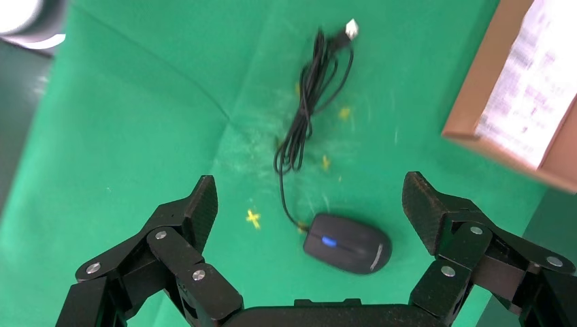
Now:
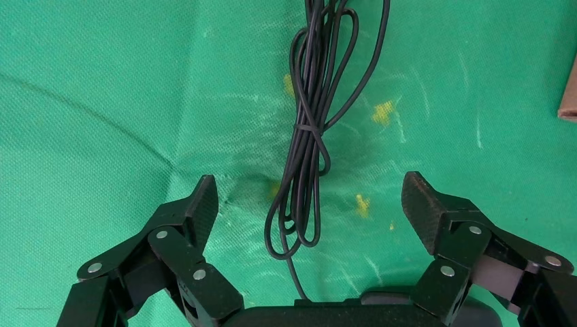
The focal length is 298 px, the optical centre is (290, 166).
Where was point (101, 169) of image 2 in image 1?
[193, 113]
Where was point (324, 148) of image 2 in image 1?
[310, 124]
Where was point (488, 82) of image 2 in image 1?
[405, 107]
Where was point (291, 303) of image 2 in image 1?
[276, 212]
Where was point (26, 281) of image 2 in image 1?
[142, 166]
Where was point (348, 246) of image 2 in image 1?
[313, 185]
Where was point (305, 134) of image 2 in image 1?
[301, 116]
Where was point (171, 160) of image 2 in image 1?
[229, 115]
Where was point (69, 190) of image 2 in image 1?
[175, 121]
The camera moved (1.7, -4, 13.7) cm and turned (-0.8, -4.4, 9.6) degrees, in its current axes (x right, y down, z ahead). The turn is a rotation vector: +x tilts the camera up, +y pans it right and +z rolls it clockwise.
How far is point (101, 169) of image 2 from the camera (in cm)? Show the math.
Match in image 1: (193, 113)
Lens distortion: small
Corrected for the turn = (193, 113) rotated by (0.8, 4.4, -9.6) degrees = (210, 125)
Disparity in x = 210 - 101 = 109 px
Pixels from centre = 210 - 290 = -80 px
Depth = (focal length * move right - pixels from centre * move ahead) / disparity = (298 * 1.7 - (-80) * 13.7) / 109 = (506.6 - (-1096)) / 109 = 1602.6 / 109 = 14.7 cm
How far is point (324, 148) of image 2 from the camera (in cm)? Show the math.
Match in image 1: (310, 124)
Lens distortion: small
Corrected for the turn = (310, 124) rotated by (0.8, 4.4, -9.6) degrees = (325, 115)
Disparity in y = 115 - 148 = -33 px
Pixels from centre = 115 - 166 = -51 px
Depth = (focal length * move down - pixels from centre * move ahead) / disparity = (298 * (-4) - (-51) * 13.7) / (-33) = (-1192 - (-698.7)) / (-33) = -493.3 / (-33) = 14.9 cm
